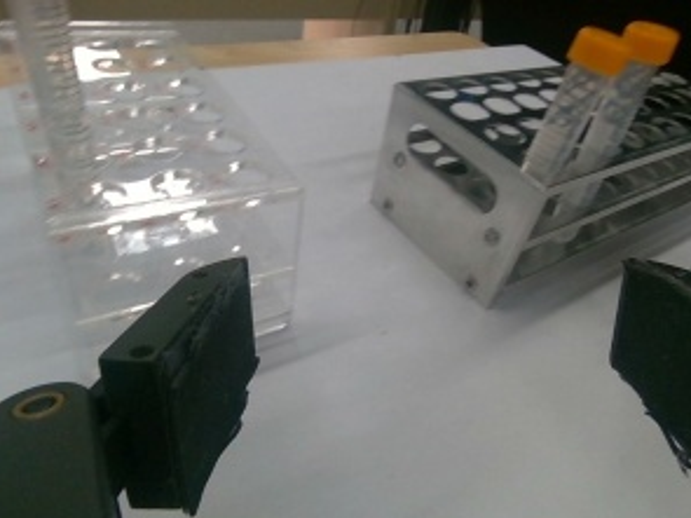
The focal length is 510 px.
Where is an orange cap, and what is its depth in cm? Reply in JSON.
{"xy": [598, 52], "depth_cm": 18.7}
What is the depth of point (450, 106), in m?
0.250
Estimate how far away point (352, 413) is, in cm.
19.9
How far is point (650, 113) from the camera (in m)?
0.293
